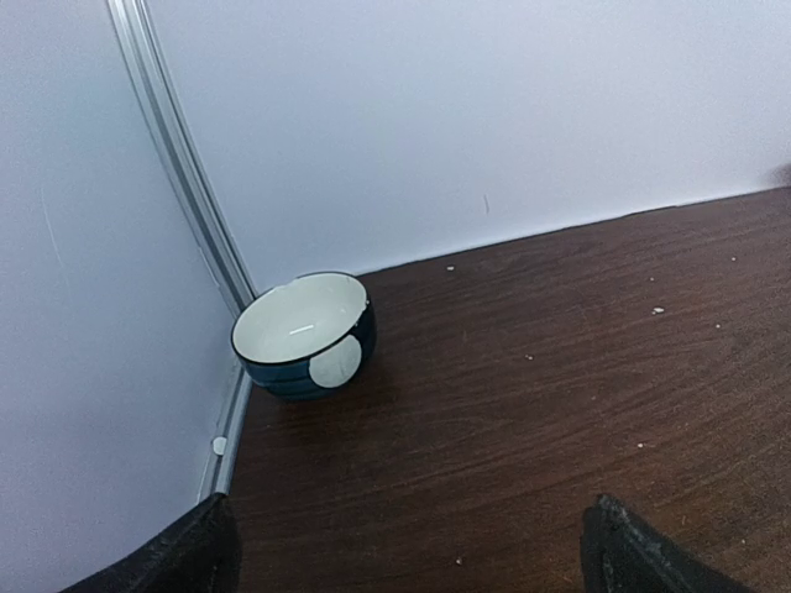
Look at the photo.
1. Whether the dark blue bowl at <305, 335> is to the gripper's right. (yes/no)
no
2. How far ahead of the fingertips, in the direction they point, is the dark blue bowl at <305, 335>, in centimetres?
24 centimetres.
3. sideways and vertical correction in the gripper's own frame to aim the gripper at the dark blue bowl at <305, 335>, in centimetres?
9 centimetres to the left; 8 centimetres down.
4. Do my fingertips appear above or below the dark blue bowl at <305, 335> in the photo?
Below.
